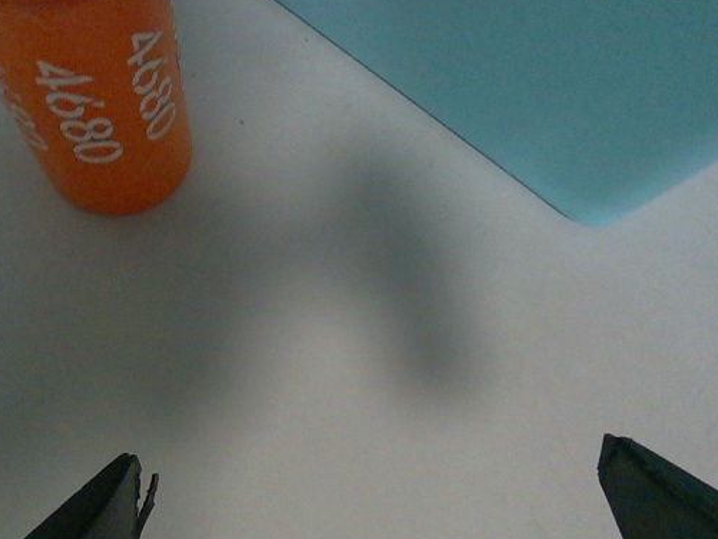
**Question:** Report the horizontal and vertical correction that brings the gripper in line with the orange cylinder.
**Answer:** left by 5.3 centimetres, up by 6.0 centimetres

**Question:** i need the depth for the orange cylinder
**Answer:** 11.5 centimetres

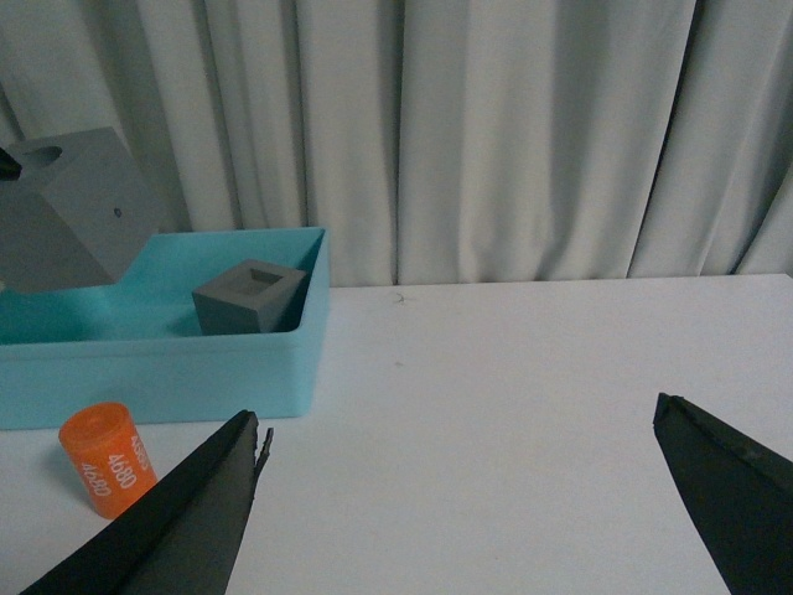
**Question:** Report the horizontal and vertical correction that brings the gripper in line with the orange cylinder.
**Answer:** left by 21.9 centimetres, down by 18.7 centimetres

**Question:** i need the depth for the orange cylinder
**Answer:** 34.6 centimetres

